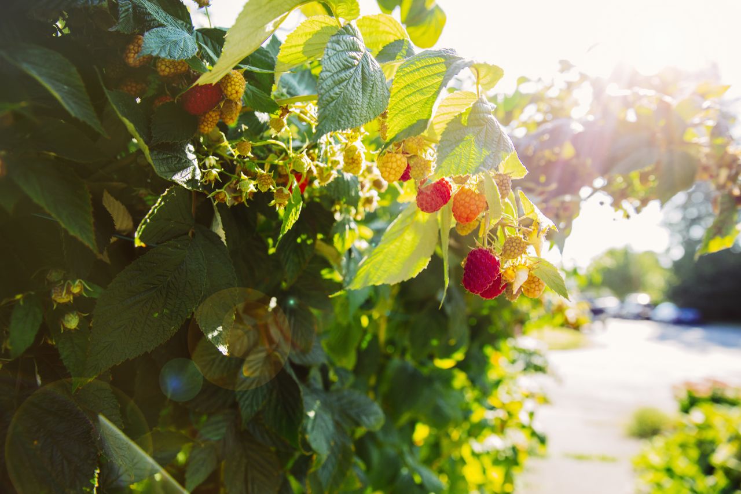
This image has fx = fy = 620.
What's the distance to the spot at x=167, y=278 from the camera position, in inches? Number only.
11.5
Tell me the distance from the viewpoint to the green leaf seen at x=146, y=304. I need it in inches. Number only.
11.1
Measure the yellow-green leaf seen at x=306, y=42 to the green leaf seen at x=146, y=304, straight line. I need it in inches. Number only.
5.6
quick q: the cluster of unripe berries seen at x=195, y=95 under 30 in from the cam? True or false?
true
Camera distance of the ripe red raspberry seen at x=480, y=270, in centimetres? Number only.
31.6
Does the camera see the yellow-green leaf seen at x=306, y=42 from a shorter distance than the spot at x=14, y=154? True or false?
false
